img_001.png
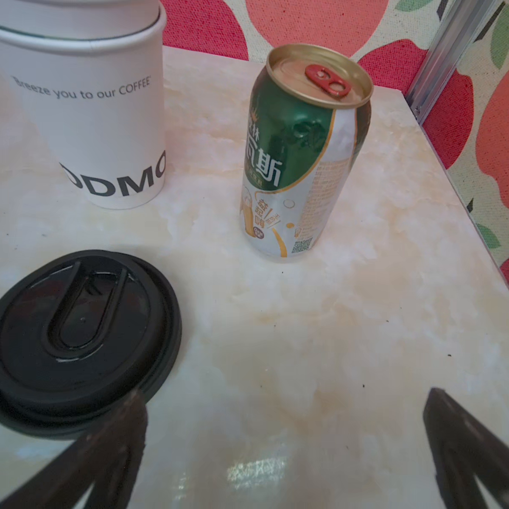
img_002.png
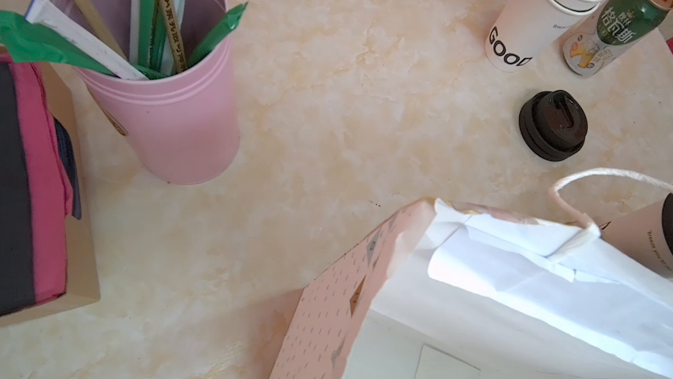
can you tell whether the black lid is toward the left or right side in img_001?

left

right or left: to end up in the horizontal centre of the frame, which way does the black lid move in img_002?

left

